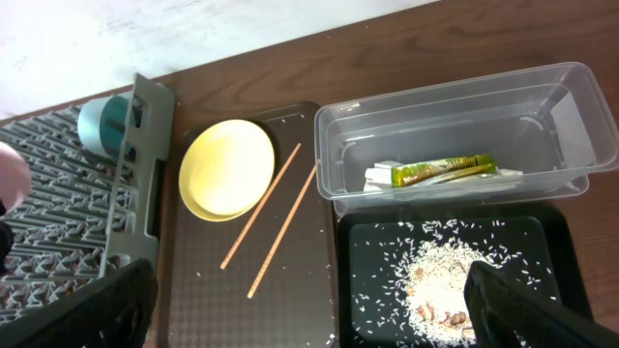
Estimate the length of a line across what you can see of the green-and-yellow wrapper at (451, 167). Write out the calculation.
Real span ≈ 13.2 cm
Edges: (391, 178), (494, 160)
Apparent span = √((494 − 391)² + (178 − 160)²) = 105 px
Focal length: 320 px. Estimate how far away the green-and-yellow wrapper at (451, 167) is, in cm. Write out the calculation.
Depth = focal length × real span / apparent span = 320 × 13.2 / 105 = 40.2 cm
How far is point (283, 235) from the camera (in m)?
0.491
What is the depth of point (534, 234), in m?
0.389
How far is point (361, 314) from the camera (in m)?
0.418
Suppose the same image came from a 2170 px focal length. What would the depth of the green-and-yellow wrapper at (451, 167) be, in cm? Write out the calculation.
Depth = focal length × real span / apparent span = 2170 × 13.2 / 105 = 272.8 cm
